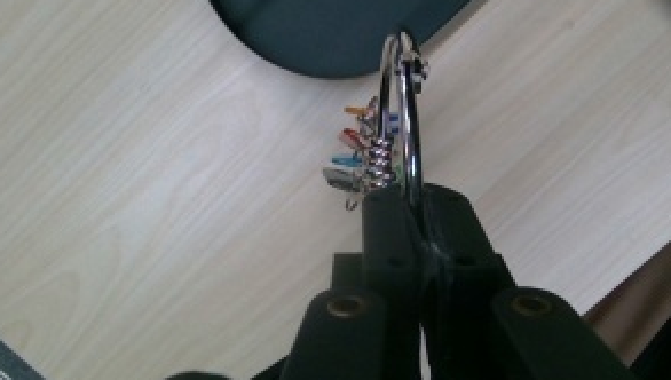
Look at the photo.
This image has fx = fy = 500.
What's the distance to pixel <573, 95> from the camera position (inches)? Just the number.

11.7

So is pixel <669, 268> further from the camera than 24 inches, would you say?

no

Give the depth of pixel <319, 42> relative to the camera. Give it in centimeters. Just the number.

30.0

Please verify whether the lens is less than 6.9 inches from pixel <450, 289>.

yes

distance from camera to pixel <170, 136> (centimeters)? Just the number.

31.5

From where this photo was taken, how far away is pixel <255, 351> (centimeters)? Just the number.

33.6

